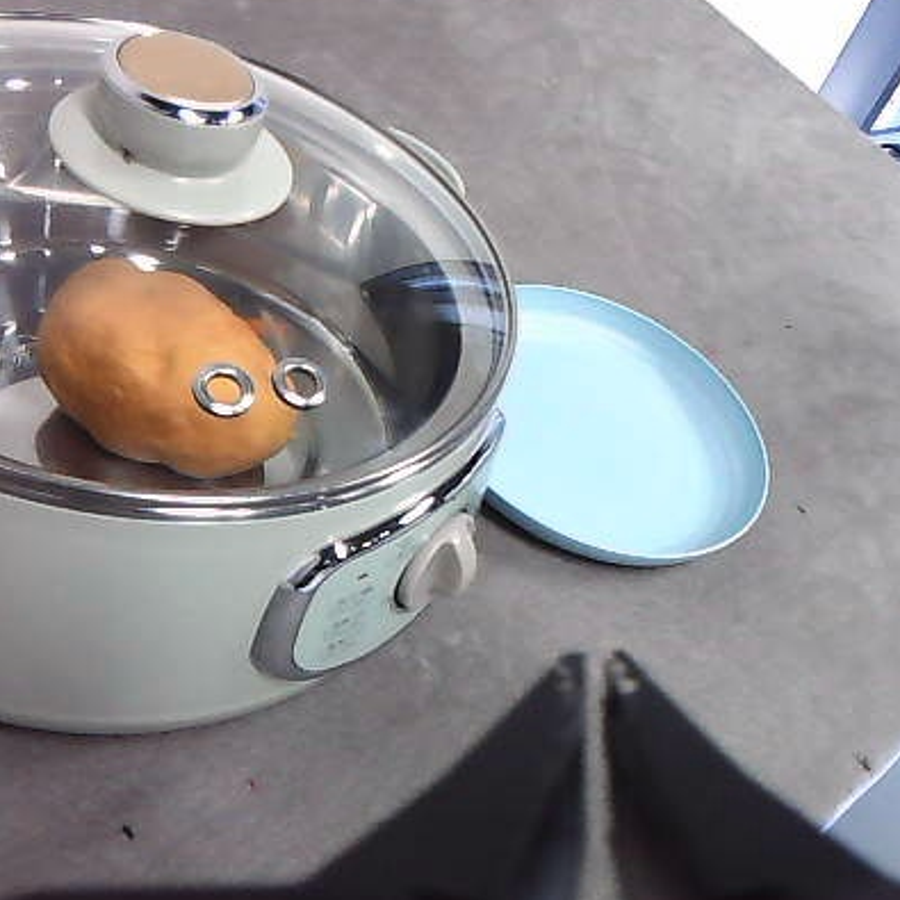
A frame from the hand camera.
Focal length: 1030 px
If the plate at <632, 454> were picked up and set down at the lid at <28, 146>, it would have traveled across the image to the left.
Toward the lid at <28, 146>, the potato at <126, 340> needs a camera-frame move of 5.2 centimeters left, 7.7 centimeters up and 3.5 centimeters forward.
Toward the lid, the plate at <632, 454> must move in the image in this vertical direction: up.
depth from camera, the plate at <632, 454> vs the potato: farther
